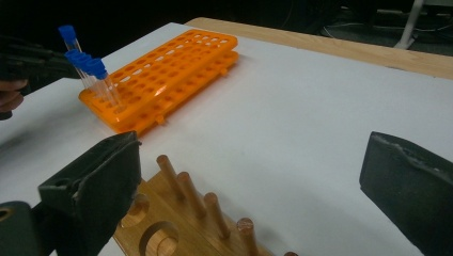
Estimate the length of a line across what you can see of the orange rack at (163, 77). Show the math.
True size: about 23.6 cm
Edge pixels: (101, 119), (236, 42)
Apparent size = sqrt((236 - 101)^2 + (119 - 42)^2) = 155 px
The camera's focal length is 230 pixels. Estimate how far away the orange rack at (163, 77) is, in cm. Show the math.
Depth = focal length * true size / apparent size = 230 * 23.6 / 155 = 35.0 cm
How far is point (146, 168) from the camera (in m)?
0.282
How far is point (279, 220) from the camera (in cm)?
20.9
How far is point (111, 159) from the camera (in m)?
0.069
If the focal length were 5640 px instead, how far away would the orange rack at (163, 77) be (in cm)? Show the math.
Depth = focal length * true size / apparent size = 5640 * 23.6 / 155 = 858.7 cm
